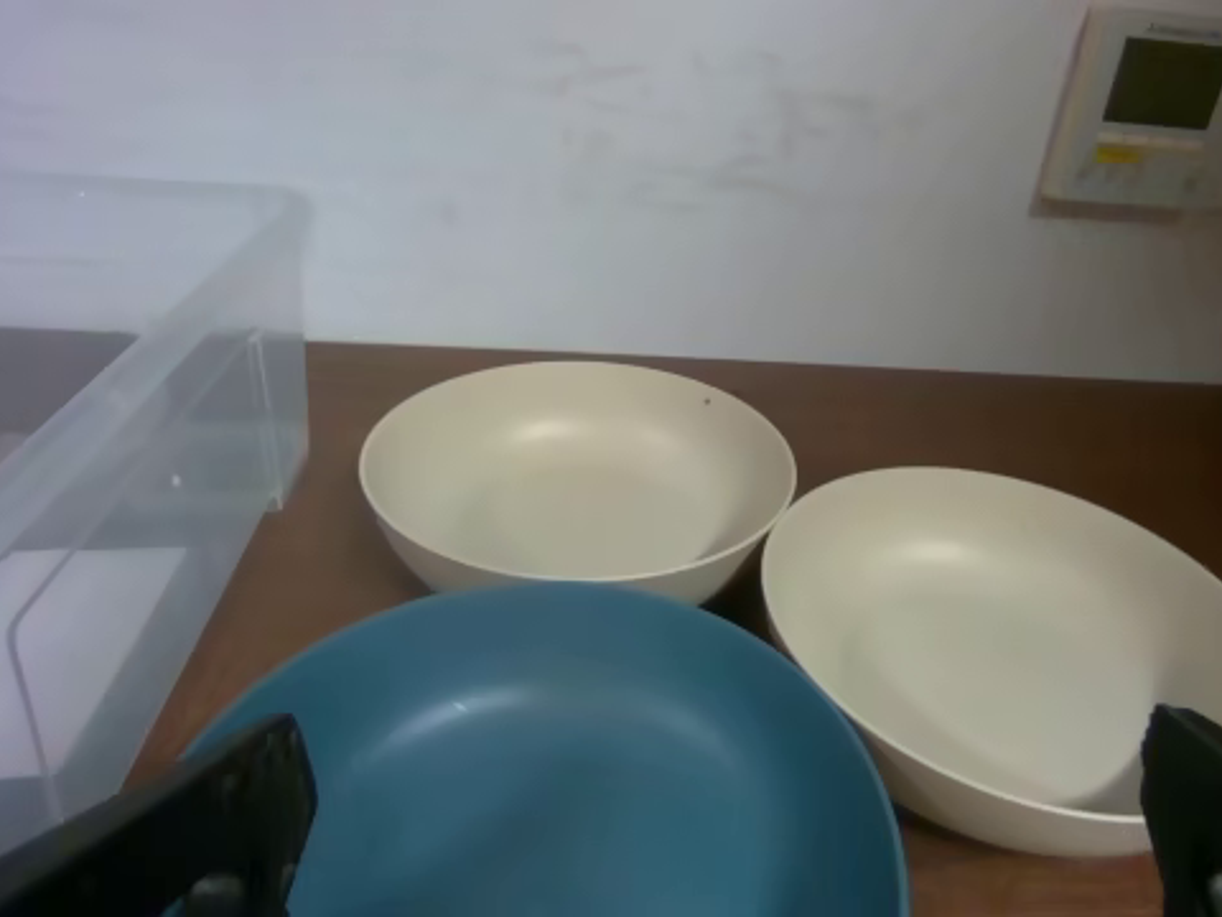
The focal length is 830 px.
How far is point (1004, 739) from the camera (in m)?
0.326
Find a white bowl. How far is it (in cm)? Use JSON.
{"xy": [594, 472], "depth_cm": 46.3}
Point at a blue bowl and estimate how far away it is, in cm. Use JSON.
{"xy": [581, 760], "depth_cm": 28.7}
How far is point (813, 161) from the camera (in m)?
0.571
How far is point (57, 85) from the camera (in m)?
0.500
